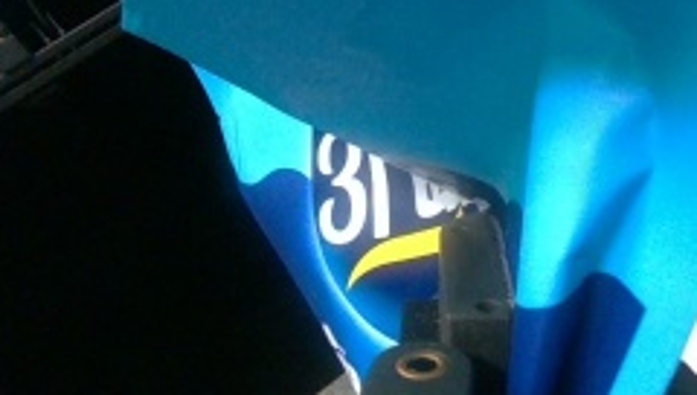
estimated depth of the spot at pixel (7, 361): 1057 mm
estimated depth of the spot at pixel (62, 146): 1015 mm
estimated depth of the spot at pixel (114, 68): 1020 mm
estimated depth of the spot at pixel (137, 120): 1053 mm
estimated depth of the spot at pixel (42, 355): 1077 mm
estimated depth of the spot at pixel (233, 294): 1197 mm
